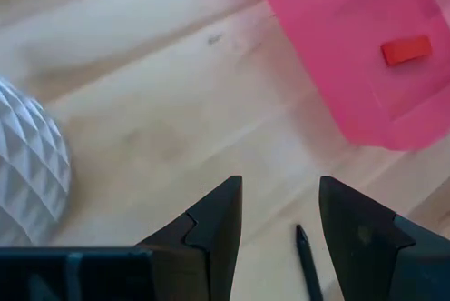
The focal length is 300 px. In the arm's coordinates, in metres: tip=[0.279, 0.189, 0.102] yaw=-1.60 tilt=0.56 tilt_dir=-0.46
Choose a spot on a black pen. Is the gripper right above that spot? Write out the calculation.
Black pen: at (304, 249)
Spot straight below the gripper: (234, 188)
Offset right in the image ~ 0.055 m
Offset up in the image ~ -0.046 m
Image right, in the arm's axes = (cos(yaw), sin(yaw)) = (cos(-1.60), sin(-1.60)) = (-0.029, -1.000)
Image up, in the arm's axes = (-sin(yaw), cos(yaw)) = (1.000, -0.029)
Move = offset right * image right + offset up * image up = 0.055 * (-0.029, -1.000) + (-0.046) * (1.000, -0.029) = (-0.048, -0.054) m
Target = tip + move = (0.279, 0.189) + (-0.048, -0.054) = (0.231, 0.135) m
Distance to move = sqrt((-0.048)**2 + (-0.054)**2) = 0.072 m
Lined up (within 0.02 m)? 0.072 >= 0.02, so no
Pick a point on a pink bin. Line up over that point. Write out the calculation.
Pink bin: at (398, 105)
Spot straight below the gripper: (234, 188)
Offset right in the image ~ 0.150 m
Offset up in the image ~ 0.073 m
Image right, in the arm's axes = (cos(yaw), sin(yaw)) = (cos(-1.60), sin(-1.60)) = (-0.029, -1.000)
Image up, in the arm's axes = (-sin(yaw), cos(yaw)) = (1.000, -0.029)
Move = offset right * image right + offset up * image up = 0.150 * (-0.029, -1.000) + 0.073 * (1.000, -0.029) = (0.069, -0.152) m
Target = tip + move = (0.279, 0.189) + (0.069, -0.152) = (0.348, 0.037) m
Distance to move = sqrt(0.069**2 + (-0.152)**2) = 0.167 m
Lined up before moving (within 0.02 m)? 0.167 >= 0.02, so no
